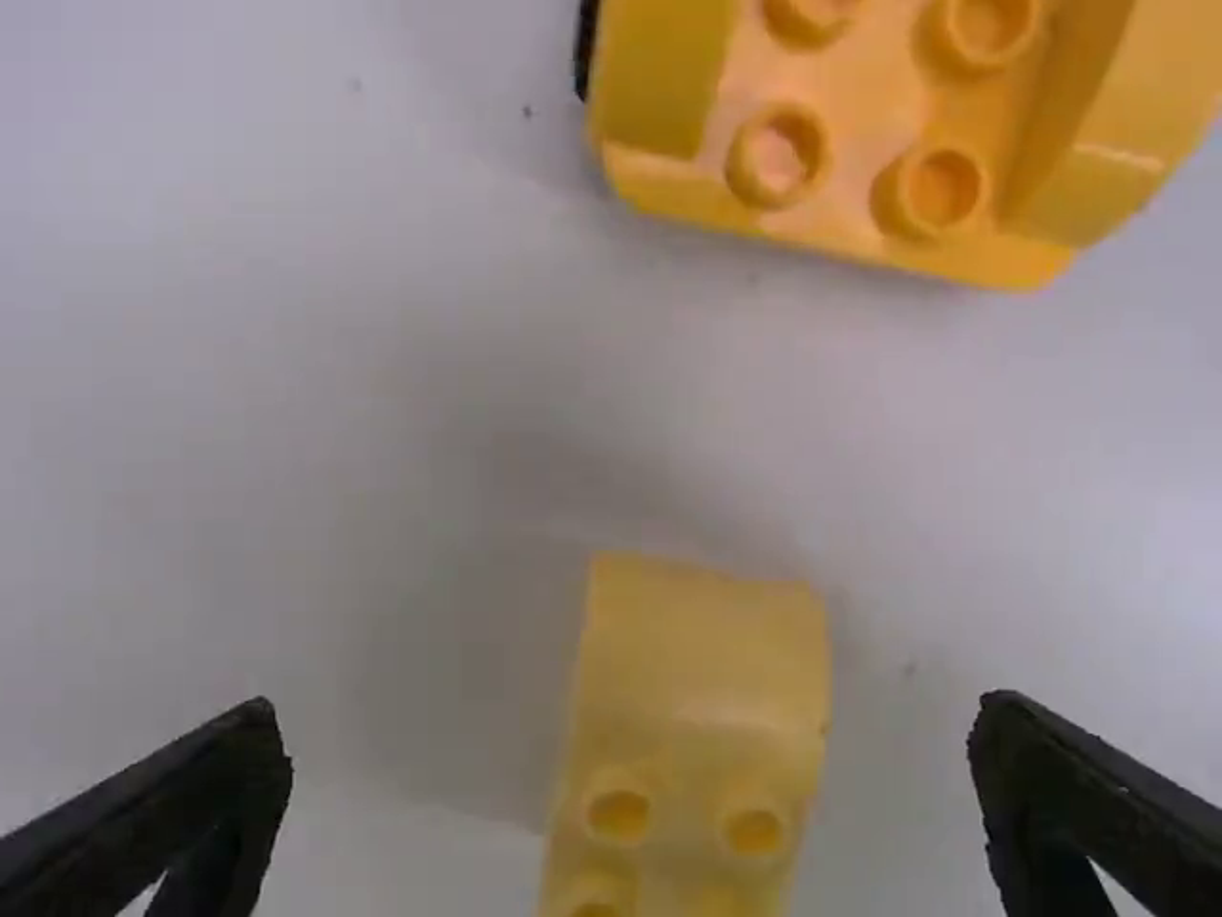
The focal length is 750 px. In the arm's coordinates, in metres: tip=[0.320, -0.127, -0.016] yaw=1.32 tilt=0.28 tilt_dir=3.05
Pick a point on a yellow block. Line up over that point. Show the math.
Yellow block: pixel (699, 707)
Going straight down, the gripper lands at: (631, 736)
Gap right in the image ≈ 0.008 m
Gap up in the image ≈ 0.009 m
Image right, in the arm's axes = (cos(yaw), sin(yaw)) = (cos(1.32), sin(1.32)) = (0.248, 0.969)
Image up, in the arm's axes = (-sin(yaw), cos(yaw)) = (-0.969, 0.248)
Move = gap right × image right + gap up × image up = 0.008 × (0.248, 0.969) + 0.009 × (-0.969, 0.248) = (-0.007, 0.010) m
Goal = tip + move = (0.320, -0.127) + (-0.007, 0.010) = (0.313, -0.117) m
Length of the move = √((-0.007)² + 0.010²) = 0.012 m
Already lined up (within 0.02 m)? 0.012 < 0.02, so yes
